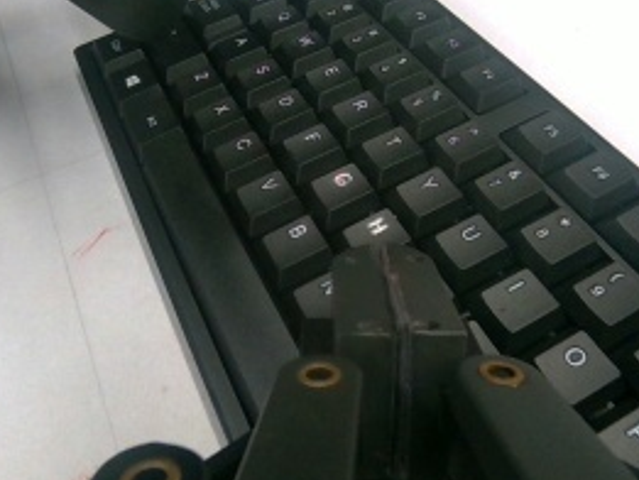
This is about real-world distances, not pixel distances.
Prompt: I want to know how far point x=8, y=116 is from point x=571, y=258.
Response: 20.6 cm

Prompt: Which is farther away in this picture, point x=515, y=206 or point x=449, y=336?
Response: point x=515, y=206

Prompt: I want to know how far point x=385, y=135 is from the camera.
Response: 15.6 cm

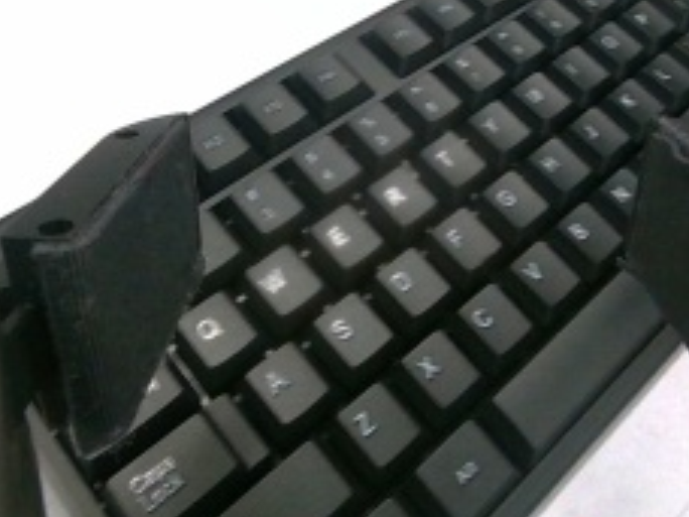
Prompt: I want to know how far point x=491, y=430 is from point x=430, y=225.
Response: 5.3 cm

Prompt: Which is farther away in this picture, point x=424, y=373 or point x=624, y=161?
Response: point x=624, y=161

Prompt: I want to know how far point x=213, y=331 is from the camera.
Response: 14.6 cm

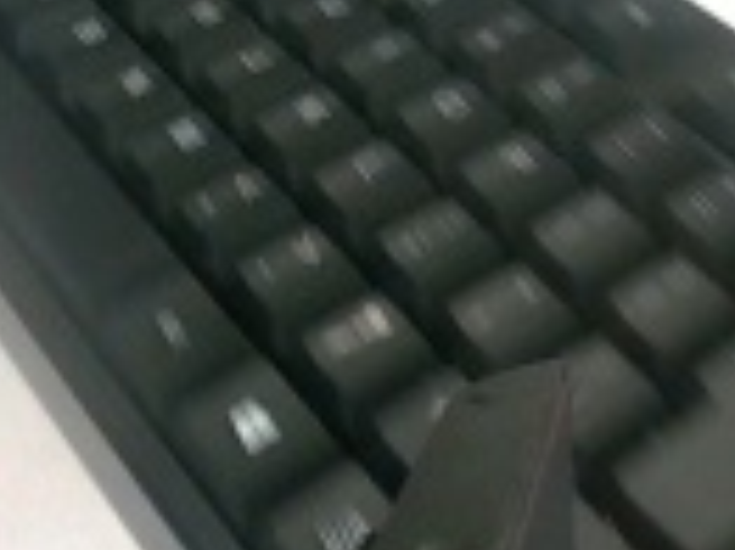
Prompt: I want to know how far point x=720, y=513 is from point x=92, y=547.
Response: 9.3 cm

Prompt: Which is farther away in this picture, point x=92, y=547 or point x=305, y=524?
Response: point x=92, y=547

Prompt: I want to know how far point x=260, y=311 is from the camera.
Response: 19.0 cm

